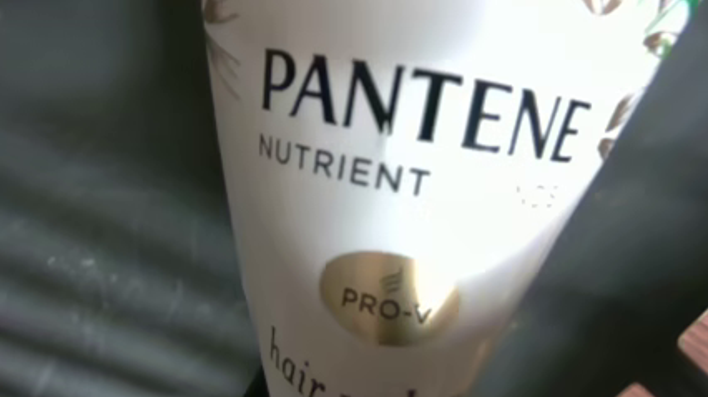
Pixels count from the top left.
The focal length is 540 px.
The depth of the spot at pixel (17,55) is 0.084 m.
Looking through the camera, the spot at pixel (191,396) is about 0.120 m away.
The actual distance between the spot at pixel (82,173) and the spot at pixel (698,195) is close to 0.117 m.
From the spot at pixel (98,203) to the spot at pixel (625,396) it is 0.108 m.
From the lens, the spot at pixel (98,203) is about 0.097 m away.
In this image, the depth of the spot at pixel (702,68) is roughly 0.102 m.
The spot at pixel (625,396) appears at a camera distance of 0.109 m.
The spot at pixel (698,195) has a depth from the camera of 0.109 m.
